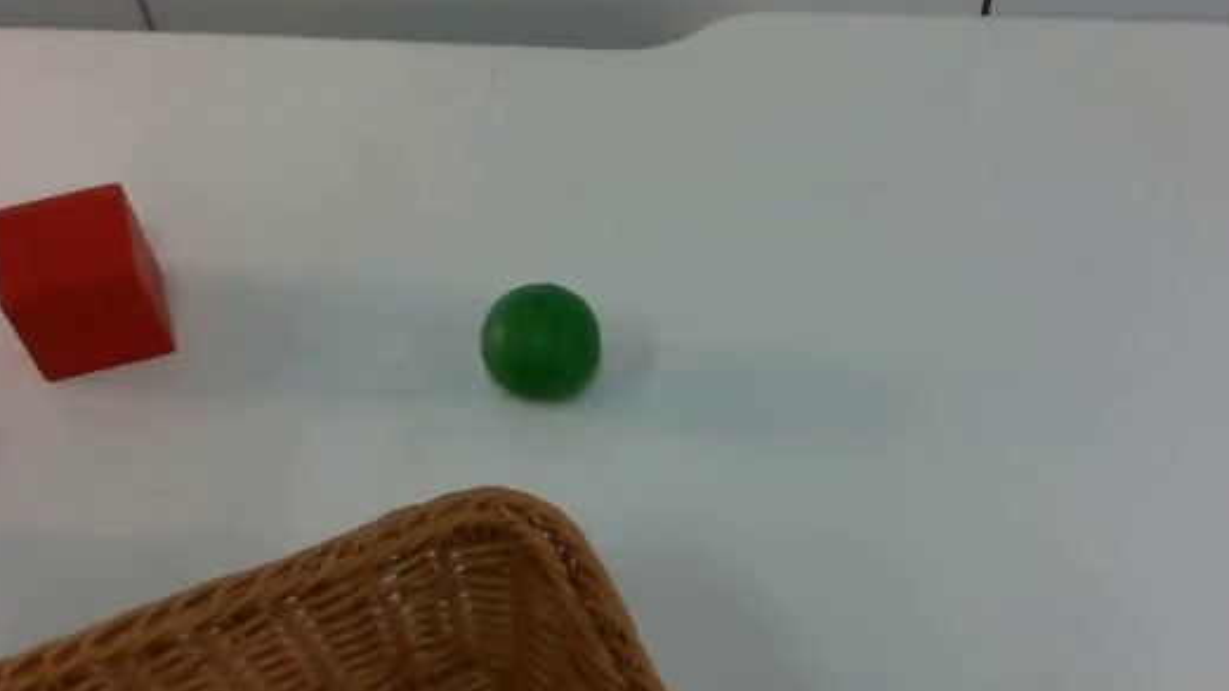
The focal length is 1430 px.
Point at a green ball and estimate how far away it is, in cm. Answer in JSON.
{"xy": [543, 340], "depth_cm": 52.4}
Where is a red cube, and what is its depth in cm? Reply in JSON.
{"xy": [81, 279], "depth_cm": 52.4}
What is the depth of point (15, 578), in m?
0.509
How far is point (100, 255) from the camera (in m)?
0.530
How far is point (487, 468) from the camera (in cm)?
53.2
